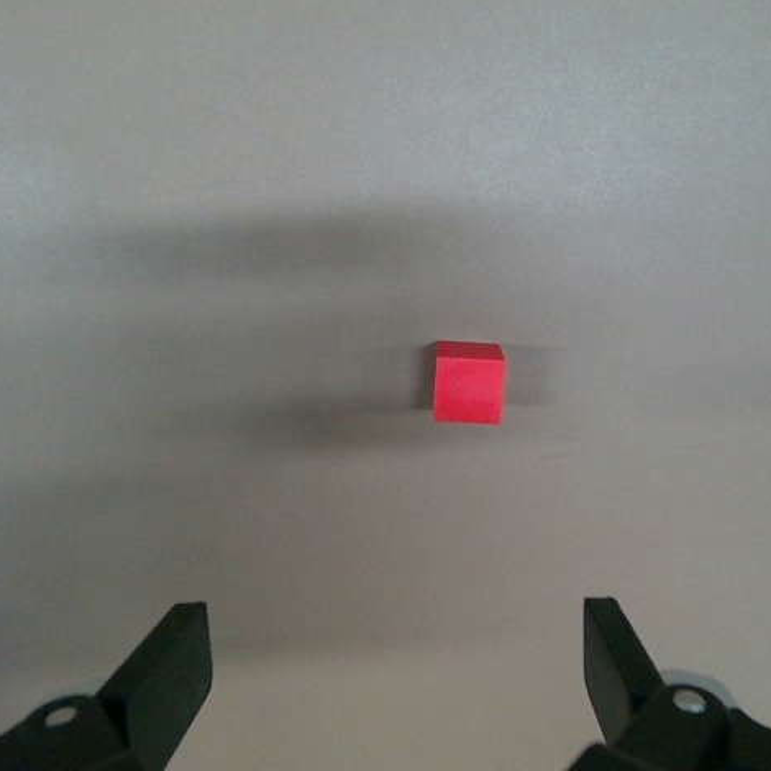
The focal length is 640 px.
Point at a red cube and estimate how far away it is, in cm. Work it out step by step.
Location: (471, 368)
Opposite edges: (467, 421), (472, 343)
Size in the image = sqrt((472 - 467)**2 + (421 - 343)**2) = 78 px
True size ~ 4.2 cm
Depth = focal length * true size / size in the image = 640 * 4.2 / 78 = 34.5 cm
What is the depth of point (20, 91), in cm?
31.5
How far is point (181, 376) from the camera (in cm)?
35.8
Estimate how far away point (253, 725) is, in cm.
42.7
